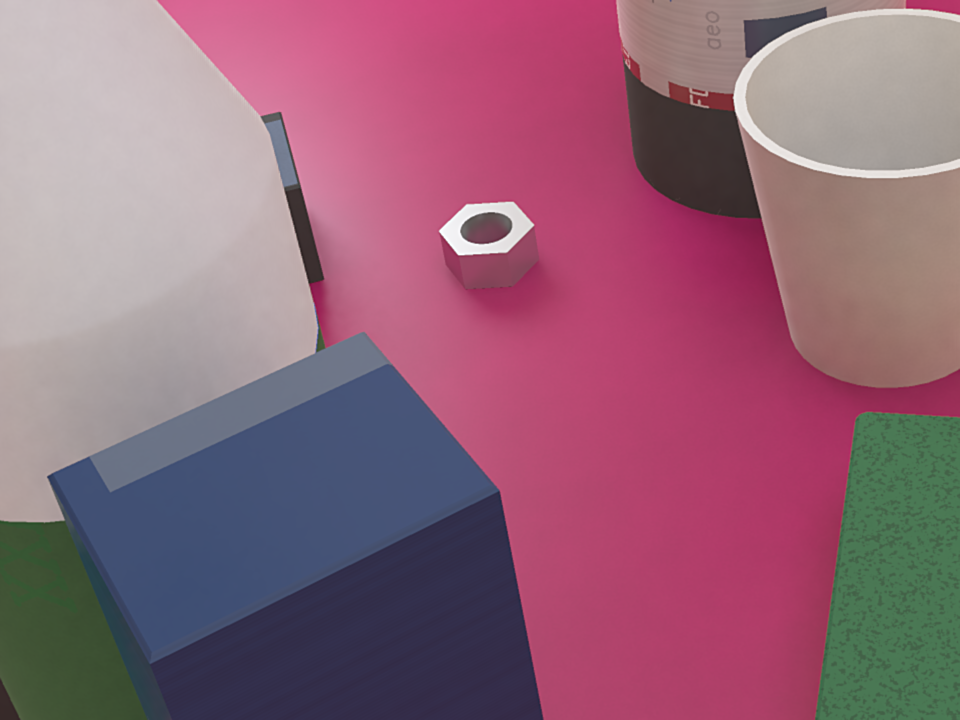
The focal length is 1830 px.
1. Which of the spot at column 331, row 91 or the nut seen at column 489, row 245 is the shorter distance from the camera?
The nut seen at column 489, row 245, it seems.
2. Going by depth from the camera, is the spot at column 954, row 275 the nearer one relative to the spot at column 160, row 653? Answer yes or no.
no
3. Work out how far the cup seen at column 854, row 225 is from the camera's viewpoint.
0.459 metres or so.
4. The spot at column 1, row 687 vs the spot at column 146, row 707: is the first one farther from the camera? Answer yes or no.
yes
